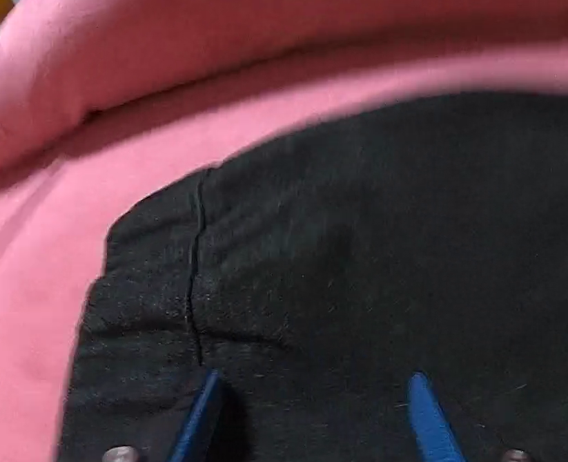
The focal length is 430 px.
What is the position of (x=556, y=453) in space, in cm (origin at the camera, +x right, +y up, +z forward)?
(7.3, -5.9, 8.5)

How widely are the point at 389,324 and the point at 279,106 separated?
8.37 inches

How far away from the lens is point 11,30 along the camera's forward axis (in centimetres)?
32.3

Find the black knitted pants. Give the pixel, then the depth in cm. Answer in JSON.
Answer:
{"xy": [490, 277], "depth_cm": 12.9}

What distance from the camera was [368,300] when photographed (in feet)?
0.449

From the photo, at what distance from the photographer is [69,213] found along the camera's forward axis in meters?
0.296

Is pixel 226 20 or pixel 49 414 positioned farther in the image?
pixel 226 20

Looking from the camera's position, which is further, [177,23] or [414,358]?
[177,23]

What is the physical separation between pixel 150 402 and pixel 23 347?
0.150 metres

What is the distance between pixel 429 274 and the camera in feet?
0.447

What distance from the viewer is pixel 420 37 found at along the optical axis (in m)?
0.317

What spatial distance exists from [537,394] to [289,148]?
0.144 meters

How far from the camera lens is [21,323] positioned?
23.5cm

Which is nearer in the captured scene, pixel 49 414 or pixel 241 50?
pixel 49 414

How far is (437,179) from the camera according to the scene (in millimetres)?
160

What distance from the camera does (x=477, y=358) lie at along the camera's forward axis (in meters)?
0.115

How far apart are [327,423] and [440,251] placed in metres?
0.070

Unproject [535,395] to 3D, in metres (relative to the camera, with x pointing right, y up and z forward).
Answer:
(0.073, -0.047, 0.102)
